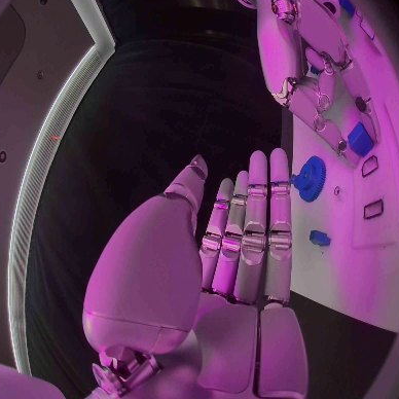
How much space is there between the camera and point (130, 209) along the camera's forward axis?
0.591 m

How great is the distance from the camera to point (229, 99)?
690 millimetres

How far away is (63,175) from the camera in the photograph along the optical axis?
67.7 centimetres

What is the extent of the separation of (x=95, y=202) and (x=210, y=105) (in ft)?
2.400

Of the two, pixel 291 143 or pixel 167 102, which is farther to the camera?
pixel 167 102

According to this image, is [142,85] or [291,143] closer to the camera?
[291,143]

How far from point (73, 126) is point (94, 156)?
47.7 cm

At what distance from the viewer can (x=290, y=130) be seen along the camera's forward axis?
12.73 inches

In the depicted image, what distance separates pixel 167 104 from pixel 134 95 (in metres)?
0.275

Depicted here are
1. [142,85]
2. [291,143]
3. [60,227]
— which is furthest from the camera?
[142,85]

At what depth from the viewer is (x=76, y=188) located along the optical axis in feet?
2.094

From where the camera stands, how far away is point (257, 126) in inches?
25.32

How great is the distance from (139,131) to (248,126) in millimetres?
567

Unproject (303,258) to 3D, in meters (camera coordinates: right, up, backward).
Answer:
(0.163, -0.070, -0.179)

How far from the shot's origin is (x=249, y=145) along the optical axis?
2.050 ft

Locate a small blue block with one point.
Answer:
(361, 139)

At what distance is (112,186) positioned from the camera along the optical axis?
62.1cm

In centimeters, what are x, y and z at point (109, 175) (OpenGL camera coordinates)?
(-47.0, 10.9, -63.7)
